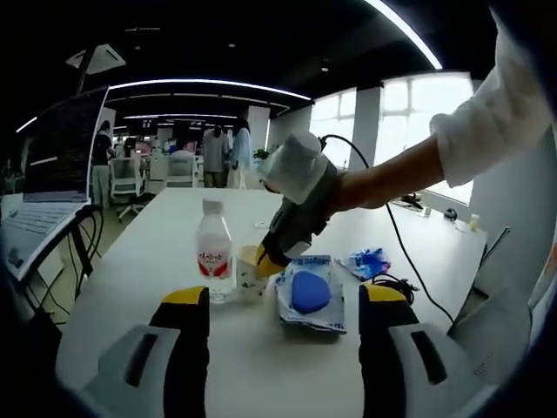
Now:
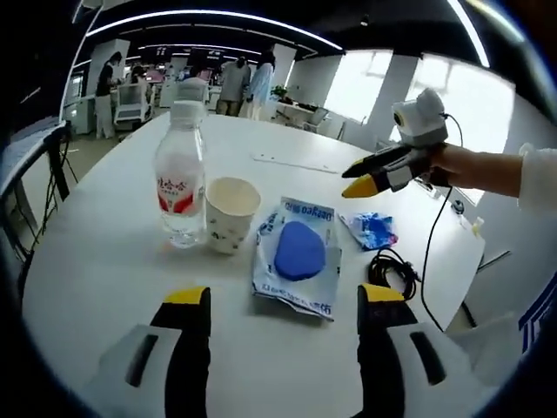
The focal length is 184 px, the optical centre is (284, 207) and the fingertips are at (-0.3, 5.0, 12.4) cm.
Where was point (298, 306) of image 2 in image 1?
[317, 326]
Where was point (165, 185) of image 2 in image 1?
[207, 257]
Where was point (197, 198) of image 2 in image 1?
[230, 265]
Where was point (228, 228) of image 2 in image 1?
[255, 281]
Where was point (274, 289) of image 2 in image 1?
[297, 318]
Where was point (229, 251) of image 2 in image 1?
[256, 299]
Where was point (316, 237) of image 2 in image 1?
[320, 279]
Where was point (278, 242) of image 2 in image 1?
[291, 288]
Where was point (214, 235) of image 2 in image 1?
[244, 285]
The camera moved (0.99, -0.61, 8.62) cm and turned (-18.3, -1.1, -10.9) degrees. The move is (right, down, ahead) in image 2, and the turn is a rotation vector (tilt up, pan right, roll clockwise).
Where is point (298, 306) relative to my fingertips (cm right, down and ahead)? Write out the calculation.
Same point in image 1: (317, 326)
Lens distortion: too large to triangulate
Estimated depth: about 18.1 cm
Right of the camera: about 1.6 cm
Down from the camera: about 10.9 cm
From the fingertips = (right, down, depth) - fingertips = (1.6, 10.9, 18.1) - (-0.3, 5.0, 12.4) = (1.9, 5.9, 5.7) cm
Between the fingers? no
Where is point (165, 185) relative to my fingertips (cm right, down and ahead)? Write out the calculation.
Same point in image 1: (207, 257)
Lens distortion: too large to triangulate
Estimated depth: about 14.9 cm
Right of the camera: about -11.4 cm
Down from the camera: about -2.1 cm
From the fingertips = (right, down, depth) - fingertips = (-11.4, -2.1, 14.9) - (-0.3, 5.0, 12.4) = (-11.1, -7.1, 2.5) cm
Between the fingers? no
